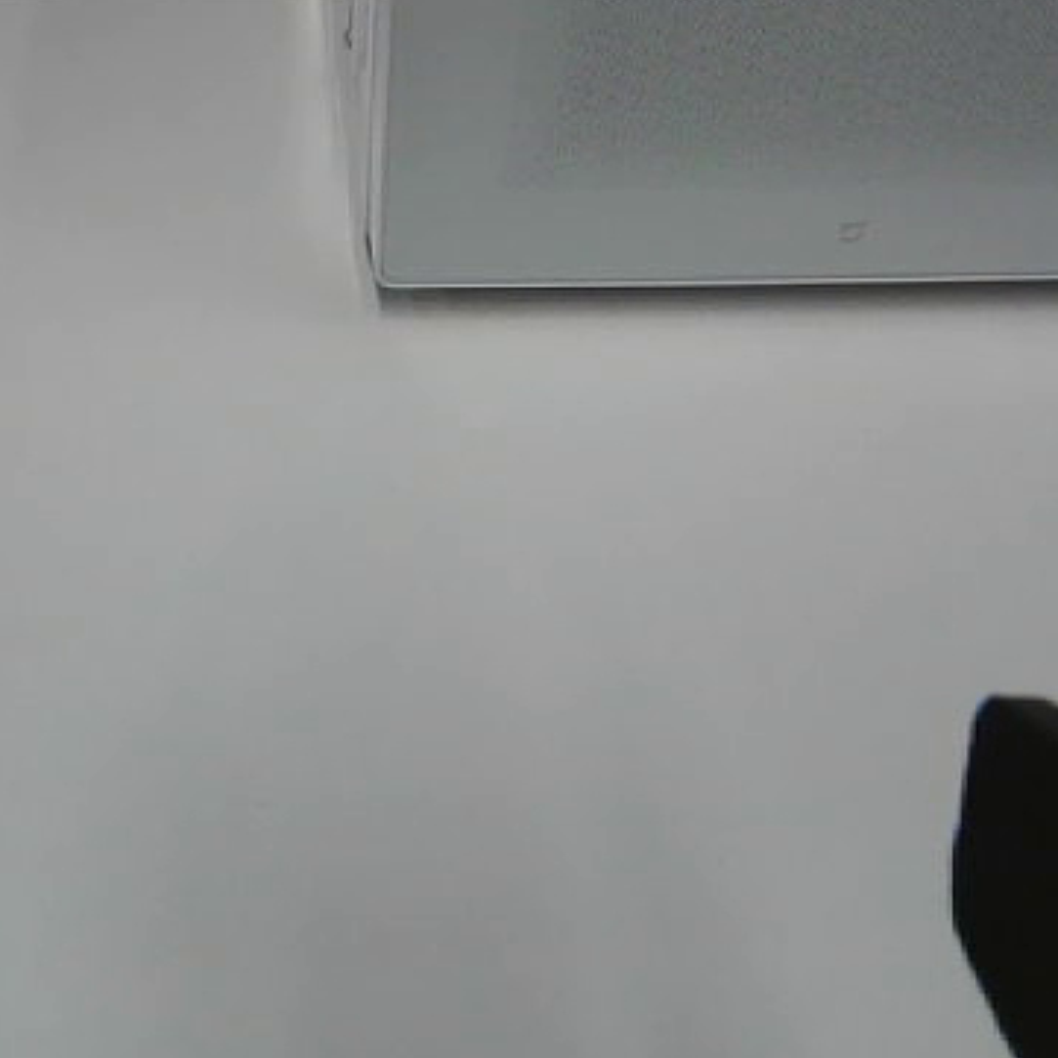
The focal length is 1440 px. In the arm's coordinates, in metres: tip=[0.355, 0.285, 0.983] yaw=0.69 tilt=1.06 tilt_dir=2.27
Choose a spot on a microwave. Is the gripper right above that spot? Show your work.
Microwave: pixel (669, 36)
Where the gripper would land: below the image
Gap right in the image ≈ 0.080 m
Gap up in the image ≈ 0.317 m
Image right, in the arm's axes = (cos(yaw), sin(yaw)) = (cos(0.69), sin(0.69)) = (0.771, 0.637)
Image up, in the arm's axes = (-sin(yaw), cos(yaw)) = (-0.637, 0.771)
Move = gap right · image right + gap up · image up = 0.080 · (0.771, 0.637) + 0.317 · (-0.637, 0.771) = (-0.140, 0.295) m
New position = tip + move = (0.355, 0.285) + (-0.140, 0.295) = (0.215, 0.580) m
Length of the move = √((-0.140)² + 0.295²) = 0.327 m
Lined up (within 0.02 m)? 0.327 ≥ 0.02, so no
